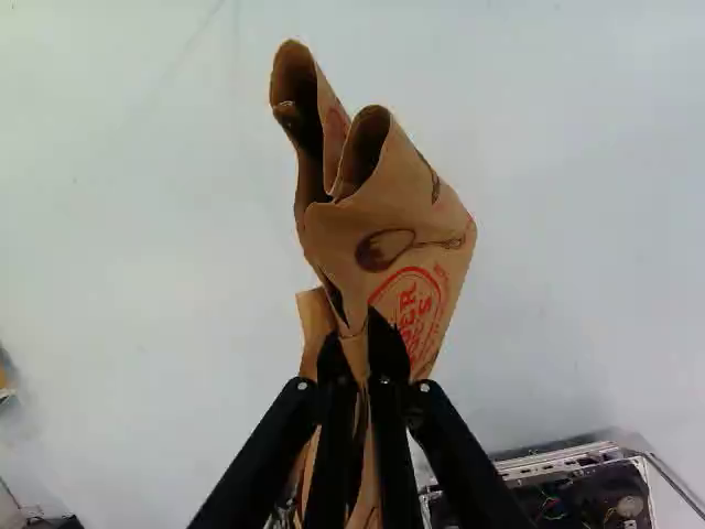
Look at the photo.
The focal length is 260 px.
Along the viewing direction, how far away is point (210, 51) in mm? Answer: about 650 mm
I'm trying to tell which is farther from the camera, point (139, 56) or point (106, 500). Answer: point (106, 500)
Given point (659, 169) and point (100, 323), return the one farther from the camera. Answer: point (100, 323)
Camera distance of point (156, 223) in mm? Answer: about 757 mm
Give me the depth of point (110, 209). (Unit: mm) Answer: about 778 mm
Between point (106, 500) and point (139, 56), what's the distance in mm? Answer: about 1639 mm
How far are point (110, 209) and point (659, 169) from each other in mm? Answer: about 1410 mm
